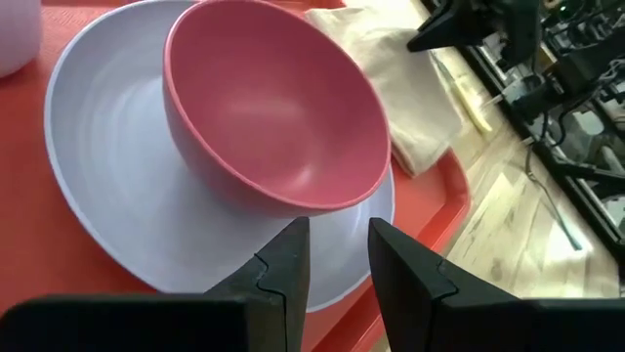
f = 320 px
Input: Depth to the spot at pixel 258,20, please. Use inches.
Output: Depth: 8.4 in.
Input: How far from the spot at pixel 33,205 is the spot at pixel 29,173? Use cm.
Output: About 1.9 cm, straight-line.
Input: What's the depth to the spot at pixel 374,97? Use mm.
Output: It's roughly 235 mm from the lens.
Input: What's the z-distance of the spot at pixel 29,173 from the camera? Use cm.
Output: Around 17.2 cm.
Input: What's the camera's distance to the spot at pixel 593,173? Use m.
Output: About 0.626 m from the camera.
